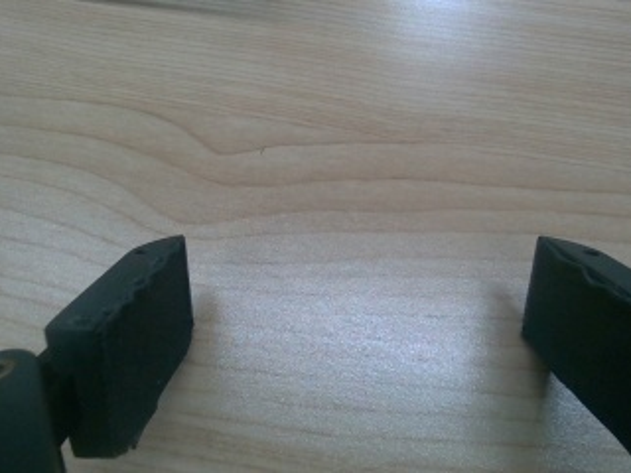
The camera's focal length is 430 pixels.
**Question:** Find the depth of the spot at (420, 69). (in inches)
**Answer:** Around 5.7 inches.

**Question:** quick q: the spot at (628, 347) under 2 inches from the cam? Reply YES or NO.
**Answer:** NO

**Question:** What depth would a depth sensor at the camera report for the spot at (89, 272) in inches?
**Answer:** 4.4 inches.

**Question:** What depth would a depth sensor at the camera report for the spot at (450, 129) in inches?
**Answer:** Depth: 5.2 inches.

